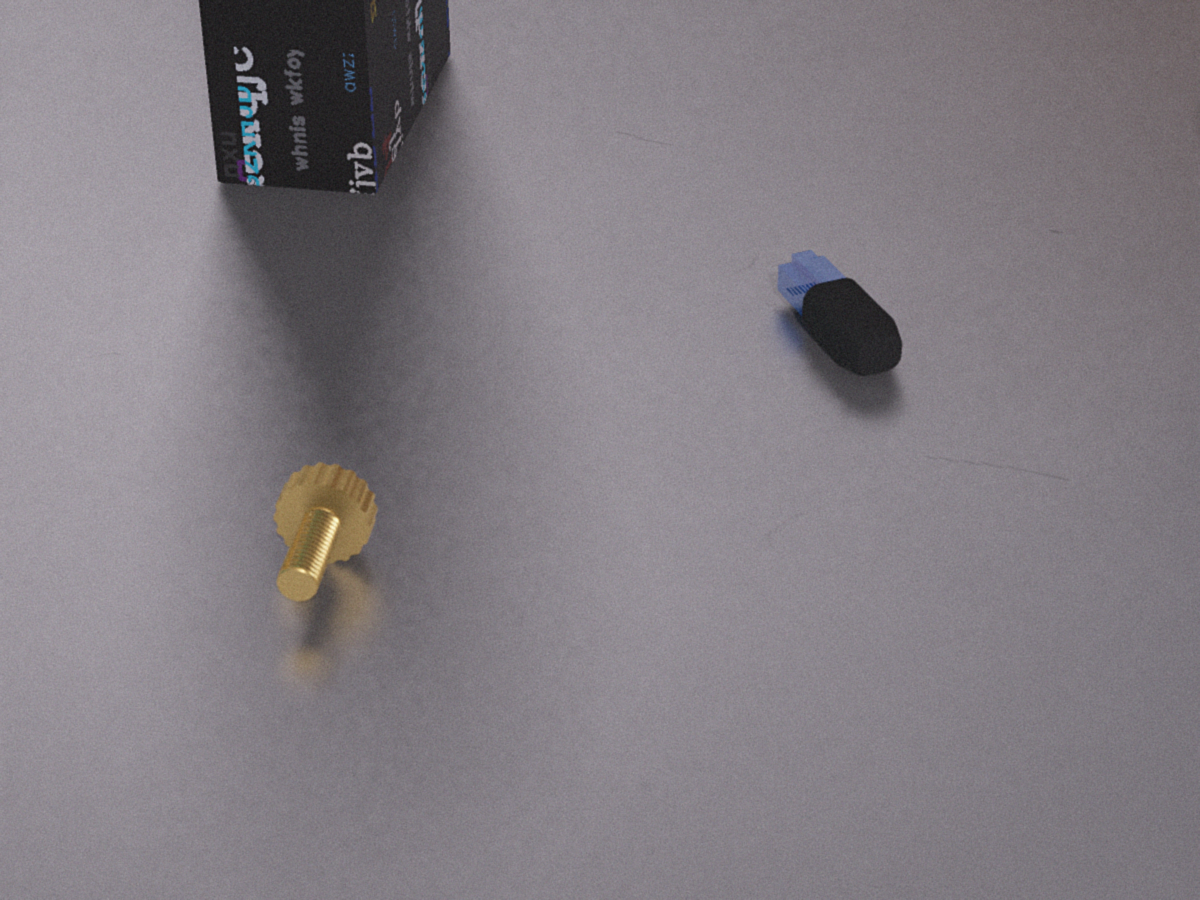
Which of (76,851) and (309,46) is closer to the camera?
(76,851)

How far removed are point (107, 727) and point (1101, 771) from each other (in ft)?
0.581

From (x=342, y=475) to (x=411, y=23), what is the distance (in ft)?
0.635

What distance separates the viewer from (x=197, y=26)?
69.4cm

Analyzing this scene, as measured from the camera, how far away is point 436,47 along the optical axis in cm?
65.8

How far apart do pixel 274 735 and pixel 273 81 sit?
0.214m

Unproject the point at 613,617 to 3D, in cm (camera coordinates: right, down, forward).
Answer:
(0.3, 3.2, 46.2)

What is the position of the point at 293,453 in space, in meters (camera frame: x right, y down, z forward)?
(-0.064, 0.001, 0.510)

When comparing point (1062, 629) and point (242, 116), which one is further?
point (242, 116)

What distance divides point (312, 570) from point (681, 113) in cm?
23.3

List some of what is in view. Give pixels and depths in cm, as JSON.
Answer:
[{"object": "plug", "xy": [840, 314], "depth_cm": 53.4}]

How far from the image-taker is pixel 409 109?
0.633 metres

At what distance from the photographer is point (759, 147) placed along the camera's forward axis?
2.060 ft

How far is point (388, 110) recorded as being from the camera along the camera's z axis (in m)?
0.611

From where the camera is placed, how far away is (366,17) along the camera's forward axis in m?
0.581

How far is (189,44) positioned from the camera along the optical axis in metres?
0.684

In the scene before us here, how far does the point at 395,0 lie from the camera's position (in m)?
0.608
